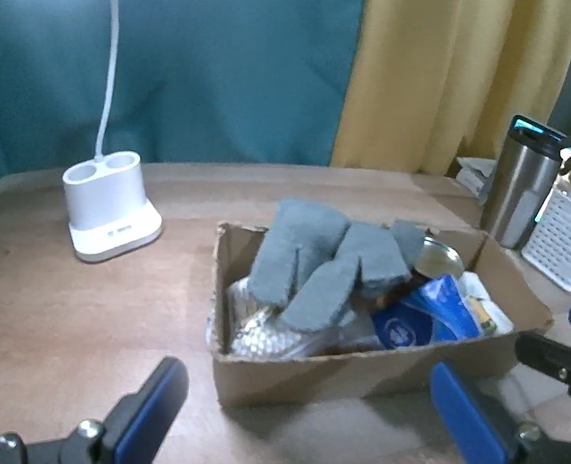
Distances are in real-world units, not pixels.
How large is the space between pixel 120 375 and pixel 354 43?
48.0 centimetres

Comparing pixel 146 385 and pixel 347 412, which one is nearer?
pixel 146 385

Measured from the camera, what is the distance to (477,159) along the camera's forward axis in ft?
1.763

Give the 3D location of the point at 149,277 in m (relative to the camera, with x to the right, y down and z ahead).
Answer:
(-0.129, 0.040, 0.288)

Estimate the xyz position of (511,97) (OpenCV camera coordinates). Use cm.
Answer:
(41.5, -27.2, 47.2)

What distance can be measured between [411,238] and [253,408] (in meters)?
0.170

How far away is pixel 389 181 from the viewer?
52.0 centimetres

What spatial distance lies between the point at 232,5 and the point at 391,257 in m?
0.382

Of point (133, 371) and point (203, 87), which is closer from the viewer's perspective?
point (133, 371)

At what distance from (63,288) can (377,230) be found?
287 millimetres

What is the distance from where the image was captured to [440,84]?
1.426 ft

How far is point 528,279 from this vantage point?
339mm

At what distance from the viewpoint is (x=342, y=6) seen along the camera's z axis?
36.9 centimetres

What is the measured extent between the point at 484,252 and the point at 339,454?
0.239 metres

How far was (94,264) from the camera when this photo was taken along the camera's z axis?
291 mm

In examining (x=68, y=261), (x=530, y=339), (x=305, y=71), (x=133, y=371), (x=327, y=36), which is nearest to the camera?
(x=530, y=339)

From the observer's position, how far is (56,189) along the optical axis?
410 millimetres

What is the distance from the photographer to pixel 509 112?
1.600 feet

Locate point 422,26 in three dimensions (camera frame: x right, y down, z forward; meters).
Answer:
(0.188, -0.305, 0.376)

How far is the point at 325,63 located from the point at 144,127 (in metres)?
0.282

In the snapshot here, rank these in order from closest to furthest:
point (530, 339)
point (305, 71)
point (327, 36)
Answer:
1. point (530, 339)
2. point (327, 36)
3. point (305, 71)

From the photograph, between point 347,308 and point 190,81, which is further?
point 190,81

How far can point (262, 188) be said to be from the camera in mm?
452
